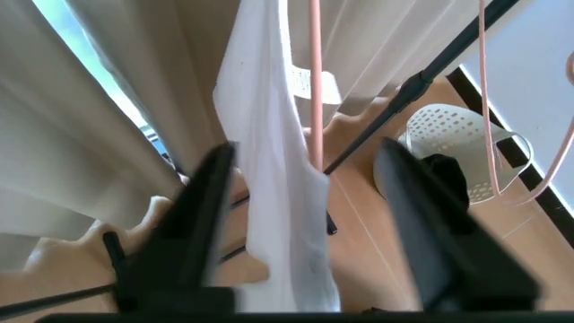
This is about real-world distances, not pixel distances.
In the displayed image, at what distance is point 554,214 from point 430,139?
0.678 m

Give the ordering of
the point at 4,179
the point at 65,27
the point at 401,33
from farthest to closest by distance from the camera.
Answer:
the point at 401,33 > the point at 4,179 > the point at 65,27

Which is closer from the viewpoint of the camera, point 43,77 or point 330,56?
point 43,77

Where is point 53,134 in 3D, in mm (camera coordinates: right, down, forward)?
(-400, -46, 494)

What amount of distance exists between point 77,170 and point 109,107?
0.220 metres

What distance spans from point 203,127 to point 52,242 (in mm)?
843

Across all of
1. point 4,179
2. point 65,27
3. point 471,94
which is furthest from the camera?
point 471,94

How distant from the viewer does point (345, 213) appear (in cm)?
123.1

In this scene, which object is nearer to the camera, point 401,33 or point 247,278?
point 401,33

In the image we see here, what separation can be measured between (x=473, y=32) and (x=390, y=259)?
105.2 centimetres

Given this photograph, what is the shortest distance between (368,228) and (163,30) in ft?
3.521

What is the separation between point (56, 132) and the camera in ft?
1.624

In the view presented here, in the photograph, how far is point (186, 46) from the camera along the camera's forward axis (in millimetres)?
473

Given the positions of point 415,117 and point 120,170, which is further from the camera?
point 415,117

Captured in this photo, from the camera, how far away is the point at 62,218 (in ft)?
2.840

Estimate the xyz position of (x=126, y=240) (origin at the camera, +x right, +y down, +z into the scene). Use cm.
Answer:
(-59.8, 29.7, 107.9)

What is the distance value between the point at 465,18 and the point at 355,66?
293 mm

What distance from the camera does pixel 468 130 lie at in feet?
3.636

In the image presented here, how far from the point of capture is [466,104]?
1440 mm

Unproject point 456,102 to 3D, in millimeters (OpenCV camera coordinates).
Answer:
(863, -293, 1441)

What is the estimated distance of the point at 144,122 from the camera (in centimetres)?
59.2

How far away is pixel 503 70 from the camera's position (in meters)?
1.303

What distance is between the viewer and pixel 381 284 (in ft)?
3.772
